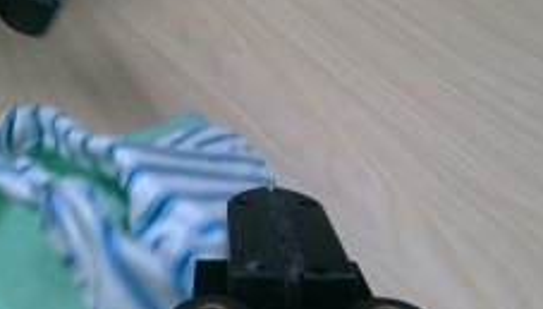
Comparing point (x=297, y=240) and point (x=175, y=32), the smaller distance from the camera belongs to point (x=297, y=240).
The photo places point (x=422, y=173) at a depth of 25 centimeters.
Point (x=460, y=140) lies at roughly 27 centimeters from the camera.
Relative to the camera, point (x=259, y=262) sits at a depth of 8 centimeters.
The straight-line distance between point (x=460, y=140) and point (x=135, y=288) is 21 centimeters.
